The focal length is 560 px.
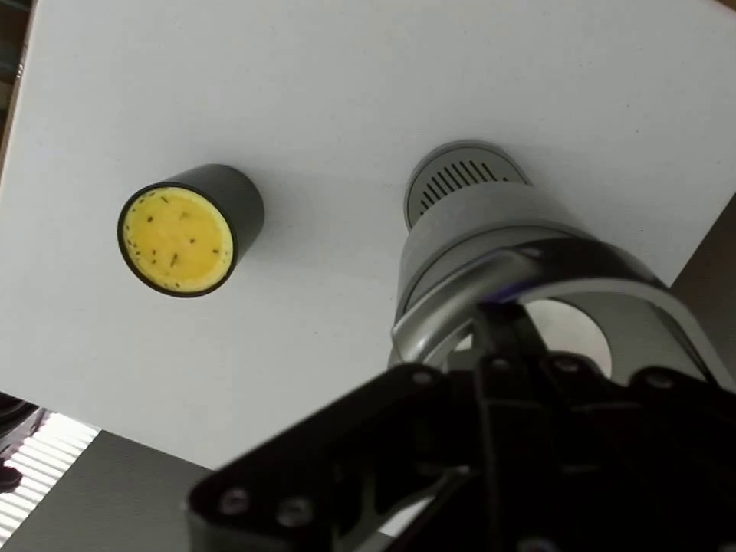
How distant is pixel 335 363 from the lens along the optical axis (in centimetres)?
58.1

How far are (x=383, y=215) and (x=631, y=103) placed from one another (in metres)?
0.234

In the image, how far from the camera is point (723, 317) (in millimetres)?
703

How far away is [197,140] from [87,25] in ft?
0.399

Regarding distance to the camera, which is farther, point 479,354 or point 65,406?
point 65,406

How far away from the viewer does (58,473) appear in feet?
3.513

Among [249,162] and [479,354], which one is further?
[249,162]

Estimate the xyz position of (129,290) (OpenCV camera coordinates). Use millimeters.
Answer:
(-232, 15, 567)

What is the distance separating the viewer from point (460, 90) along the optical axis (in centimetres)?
47.4

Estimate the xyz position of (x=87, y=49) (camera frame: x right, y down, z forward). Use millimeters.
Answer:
(-234, -190, 488)

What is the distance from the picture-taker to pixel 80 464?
106.5 centimetres

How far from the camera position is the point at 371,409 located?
10.9cm

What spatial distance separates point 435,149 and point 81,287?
369mm

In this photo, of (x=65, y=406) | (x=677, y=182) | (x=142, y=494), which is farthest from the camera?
(x=142, y=494)

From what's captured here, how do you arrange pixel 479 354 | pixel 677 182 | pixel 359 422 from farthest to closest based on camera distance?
pixel 677 182, pixel 479 354, pixel 359 422

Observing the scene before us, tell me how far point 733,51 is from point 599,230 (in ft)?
0.584

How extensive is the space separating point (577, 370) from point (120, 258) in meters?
0.516

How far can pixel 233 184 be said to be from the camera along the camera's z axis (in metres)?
0.477

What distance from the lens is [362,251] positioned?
53.2 cm

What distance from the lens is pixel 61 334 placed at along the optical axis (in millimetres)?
592

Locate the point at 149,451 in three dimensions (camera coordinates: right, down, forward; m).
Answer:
(-0.412, 0.335, 1.096)

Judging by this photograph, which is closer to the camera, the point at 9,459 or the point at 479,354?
the point at 479,354

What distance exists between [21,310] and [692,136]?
65.5 cm
